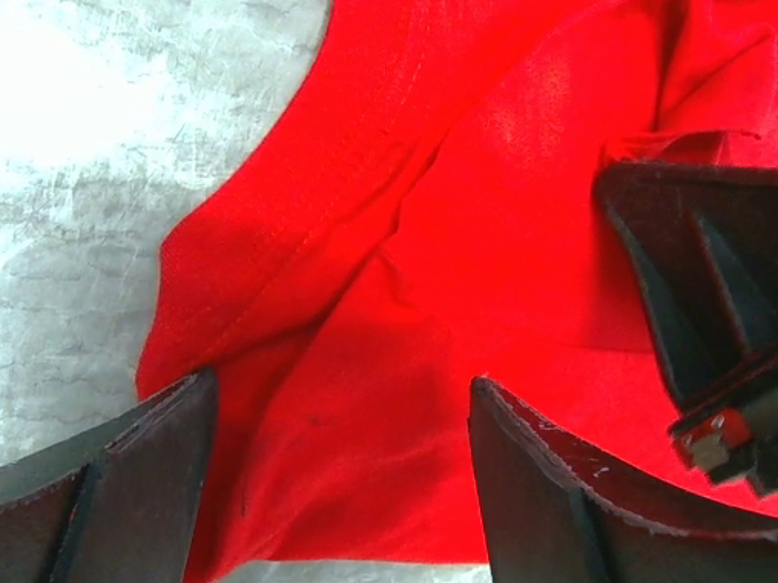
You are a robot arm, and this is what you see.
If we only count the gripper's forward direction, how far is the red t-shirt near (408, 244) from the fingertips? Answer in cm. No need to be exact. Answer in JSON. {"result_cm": 4}
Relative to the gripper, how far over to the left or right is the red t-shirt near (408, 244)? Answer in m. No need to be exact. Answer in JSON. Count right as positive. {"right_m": 0.02}
